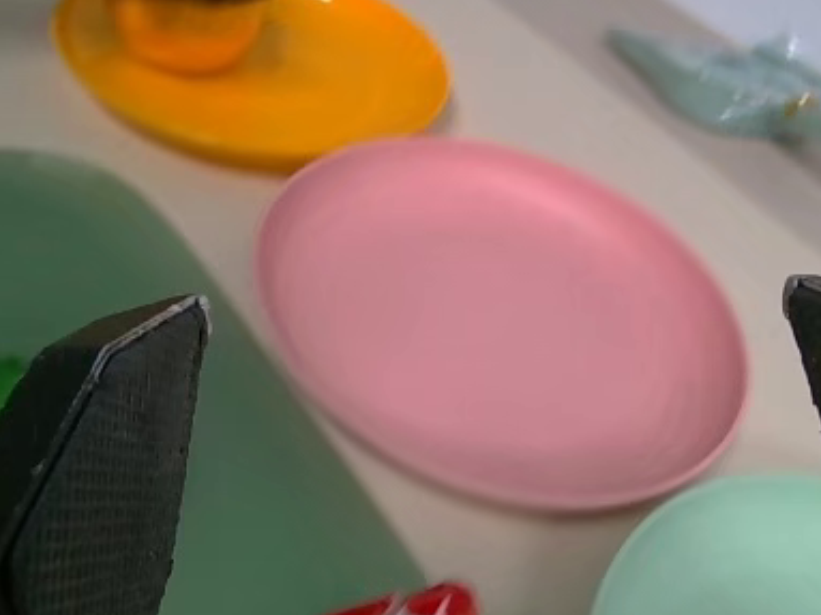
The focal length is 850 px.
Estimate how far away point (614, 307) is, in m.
0.362
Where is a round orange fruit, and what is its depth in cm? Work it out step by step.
Position in the image: (187, 24)
Edges: (115, 25), (256, 38)
Size in the image = √((256 − 115)² + (38 − 25)²) = 142 px
Real size ≈ 6.9 cm
Distance from the camera = focal length × real size / size in the image = 850 × 6.9 / 142 = 41.3 cm
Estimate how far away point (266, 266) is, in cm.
31.8
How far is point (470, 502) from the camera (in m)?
0.270
